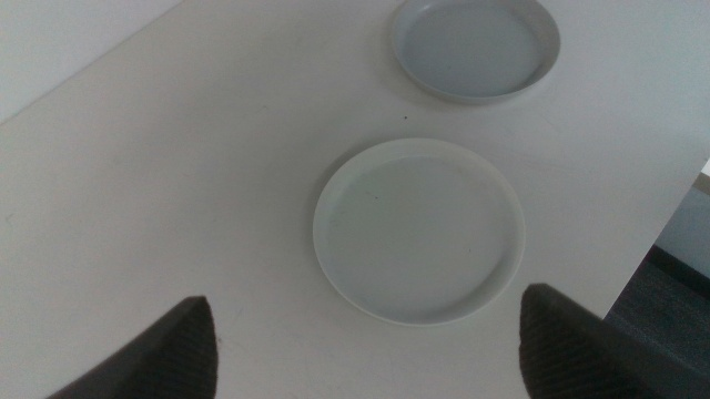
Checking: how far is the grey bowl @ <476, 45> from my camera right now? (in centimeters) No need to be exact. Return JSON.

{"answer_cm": 61}

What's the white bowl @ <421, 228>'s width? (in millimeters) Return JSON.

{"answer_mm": 193}

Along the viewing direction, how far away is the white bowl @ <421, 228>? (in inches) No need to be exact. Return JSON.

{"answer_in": 19}

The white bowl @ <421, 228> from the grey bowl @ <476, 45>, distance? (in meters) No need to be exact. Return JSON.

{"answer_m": 0.26}

